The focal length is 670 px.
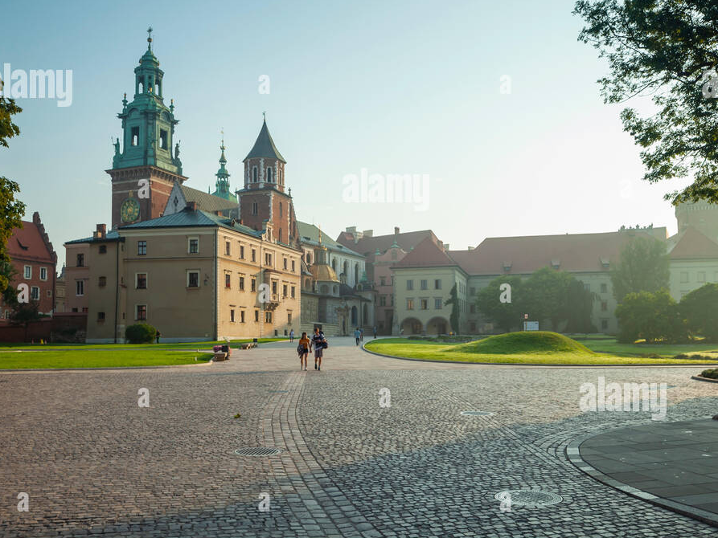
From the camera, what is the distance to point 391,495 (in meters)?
7.01

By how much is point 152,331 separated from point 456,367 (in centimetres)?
3187

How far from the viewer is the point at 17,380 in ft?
72.0

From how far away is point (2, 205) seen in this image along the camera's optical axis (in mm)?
31274

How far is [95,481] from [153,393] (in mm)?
10420

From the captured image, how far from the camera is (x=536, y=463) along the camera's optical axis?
864 centimetres

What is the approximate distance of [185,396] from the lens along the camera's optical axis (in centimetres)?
1729

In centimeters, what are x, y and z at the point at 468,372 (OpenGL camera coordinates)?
(424, -400, -2589)

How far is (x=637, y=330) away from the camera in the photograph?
195ft

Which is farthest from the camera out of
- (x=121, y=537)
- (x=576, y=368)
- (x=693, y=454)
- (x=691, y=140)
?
(x=576, y=368)

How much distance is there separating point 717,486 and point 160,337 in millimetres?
59601

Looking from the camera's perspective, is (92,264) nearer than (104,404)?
No

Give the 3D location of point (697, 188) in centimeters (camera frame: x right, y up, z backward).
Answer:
(1172, 279, -2249)

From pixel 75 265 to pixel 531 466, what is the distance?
66.6m

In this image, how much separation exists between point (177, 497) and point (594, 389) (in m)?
14.5

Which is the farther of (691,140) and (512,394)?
(691,140)

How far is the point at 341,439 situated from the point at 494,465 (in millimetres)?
2827

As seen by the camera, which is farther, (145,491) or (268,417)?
(268,417)

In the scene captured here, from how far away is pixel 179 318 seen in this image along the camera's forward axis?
6270 centimetres

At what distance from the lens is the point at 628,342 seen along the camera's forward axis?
60.0 meters

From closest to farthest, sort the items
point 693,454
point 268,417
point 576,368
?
1. point 693,454
2. point 268,417
3. point 576,368

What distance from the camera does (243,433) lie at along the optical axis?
1122 cm

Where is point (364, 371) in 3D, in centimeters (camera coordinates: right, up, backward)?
(24, -399, -2644)
